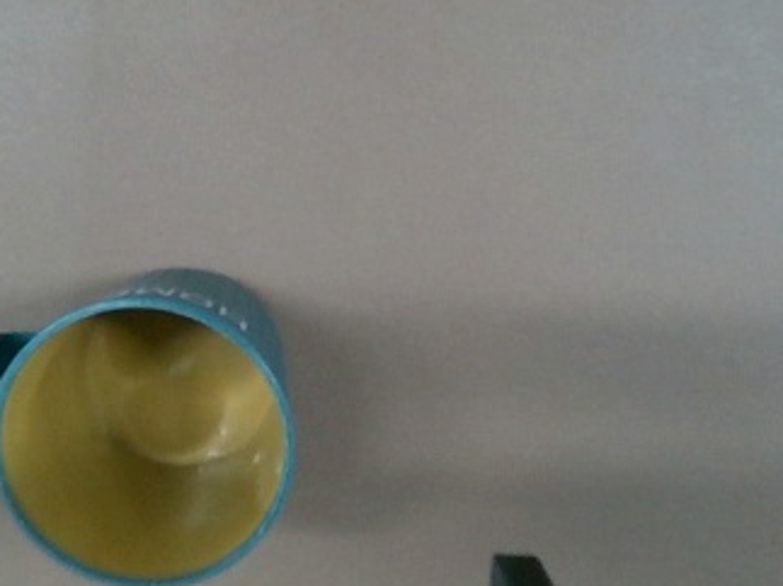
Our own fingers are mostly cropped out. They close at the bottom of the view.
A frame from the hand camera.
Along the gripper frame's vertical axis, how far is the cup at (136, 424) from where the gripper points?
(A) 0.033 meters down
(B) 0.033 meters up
A
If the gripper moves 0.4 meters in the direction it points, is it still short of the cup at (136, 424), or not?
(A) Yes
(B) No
B
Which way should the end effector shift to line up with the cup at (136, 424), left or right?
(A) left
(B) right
A
